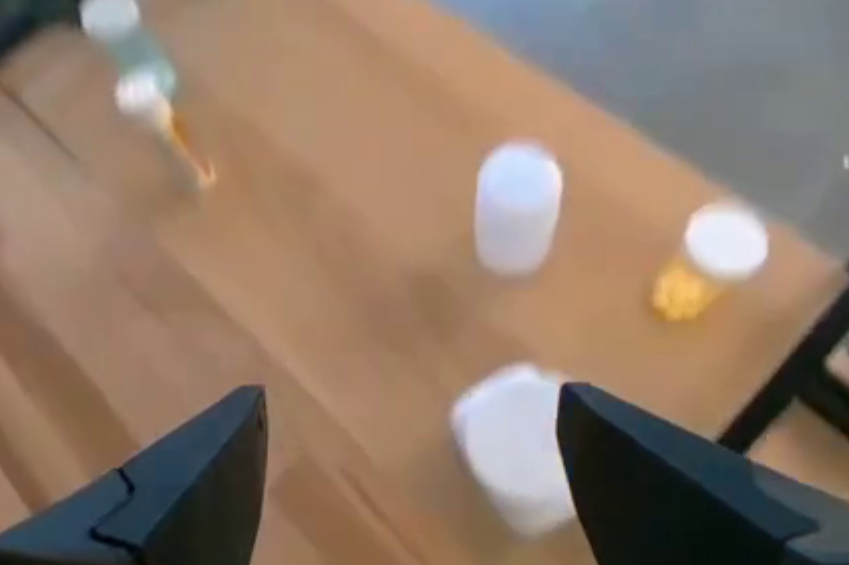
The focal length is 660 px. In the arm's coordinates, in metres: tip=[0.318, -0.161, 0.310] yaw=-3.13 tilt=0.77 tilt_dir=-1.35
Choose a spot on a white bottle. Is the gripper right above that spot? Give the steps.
White bottle: pixel (520, 175)
Spot straight below the gripper: (469, 503)
Gap right in the picture ≈ 0.028 m
Gap up in the picture ≈ 0.112 m
Picture right, in the arm's axes = (cos(yaw), sin(yaw)) = (cos(-3.13), sin(-3.13)) = (-1.000, -0.012)
Picture up, in the arm's axes = (-sin(yaw), cos(yaw)) = (0.012, -1.000)
Move = gap right * picture right + gap up * picture up = 0.028 * (-1.000, -0.012) + 0.112 * (0.012, -1.000) = (-0.027, -0.112) m
Target = tip + move = (0.318, -0.161) + (-0.027, -0.112) = (0.291, -0.273) m
Length of the move = sqrt((-0.027)^2 + (-0.112)^2) = 0.115 m
Lined up (within 0.02 m)? 0.115 >= 0.02, so no
